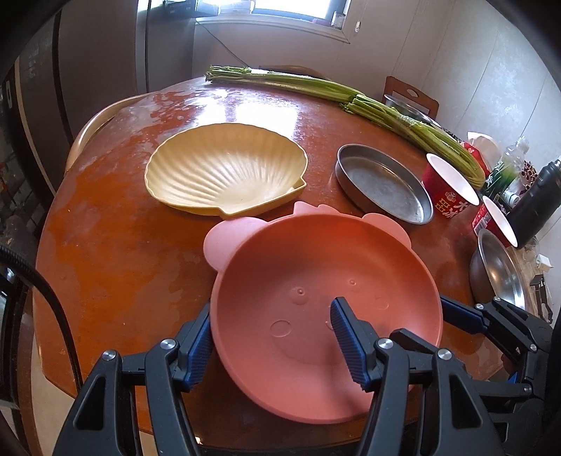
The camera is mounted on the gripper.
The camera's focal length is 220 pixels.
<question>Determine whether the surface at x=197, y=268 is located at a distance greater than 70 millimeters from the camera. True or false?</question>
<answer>True</answer>
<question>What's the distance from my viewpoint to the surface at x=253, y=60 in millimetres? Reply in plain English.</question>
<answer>The surface at x=253, y=60 lies at roughly 930 millimeters from the camera.</answer>
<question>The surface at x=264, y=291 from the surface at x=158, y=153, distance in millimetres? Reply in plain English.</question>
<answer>The surface at x=264, y=291 and the surface at x=158, y=153 sit about 161 millimeters from each other.</answer>
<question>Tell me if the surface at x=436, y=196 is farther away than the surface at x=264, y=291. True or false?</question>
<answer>True</answer>
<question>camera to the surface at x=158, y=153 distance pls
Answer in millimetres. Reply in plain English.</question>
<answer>Seen from the camera, the surface at x=158, y=153 lies at a depth of 168 millimeters.</answer>
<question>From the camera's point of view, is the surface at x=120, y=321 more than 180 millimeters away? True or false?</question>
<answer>False</answer>
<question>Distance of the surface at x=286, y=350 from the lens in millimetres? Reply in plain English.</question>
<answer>Measured from the camera, the surface at x=286, y=350 is 119 millimeters away.</answer>
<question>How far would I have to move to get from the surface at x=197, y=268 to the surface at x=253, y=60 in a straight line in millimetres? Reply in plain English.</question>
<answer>The straight-line distance between the surface at x=197, y=268 and the surface at x=253, y=60 is 1374 millimeters.</answer>
